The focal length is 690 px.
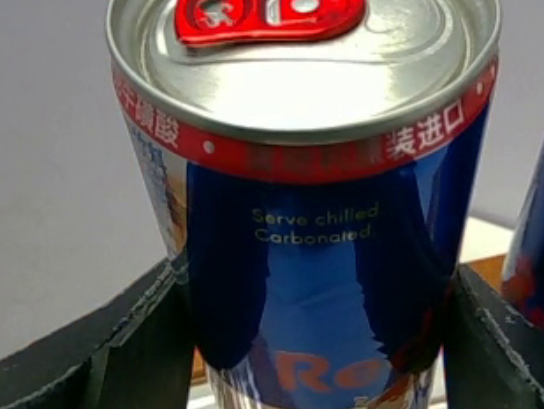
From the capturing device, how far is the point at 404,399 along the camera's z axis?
128mm

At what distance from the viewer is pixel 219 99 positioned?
78 mm

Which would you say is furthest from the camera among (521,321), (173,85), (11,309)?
(11,309)

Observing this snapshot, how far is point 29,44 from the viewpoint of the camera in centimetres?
35.1

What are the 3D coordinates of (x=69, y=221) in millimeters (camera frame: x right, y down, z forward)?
(-118, 10, 423)

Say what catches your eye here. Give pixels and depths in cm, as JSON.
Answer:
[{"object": "blue-and-silver energy-drink can", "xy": [314, 205], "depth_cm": 8.2}]

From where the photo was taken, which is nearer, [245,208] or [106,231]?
[245,208]

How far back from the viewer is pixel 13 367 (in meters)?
0.09

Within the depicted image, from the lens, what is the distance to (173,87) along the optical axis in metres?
0.08

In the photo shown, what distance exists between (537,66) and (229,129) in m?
0.46

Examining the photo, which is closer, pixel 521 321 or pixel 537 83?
pixel 521 321

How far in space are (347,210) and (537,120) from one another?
0.47 m

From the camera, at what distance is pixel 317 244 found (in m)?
0.09

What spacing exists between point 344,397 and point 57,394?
0.178ft

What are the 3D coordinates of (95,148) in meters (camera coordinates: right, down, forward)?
(-0.103, -0.033, 0.424)

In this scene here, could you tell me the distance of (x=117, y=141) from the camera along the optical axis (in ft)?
1.45

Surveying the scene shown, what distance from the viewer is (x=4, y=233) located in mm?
378

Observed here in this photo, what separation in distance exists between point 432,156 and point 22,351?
0.06 meters
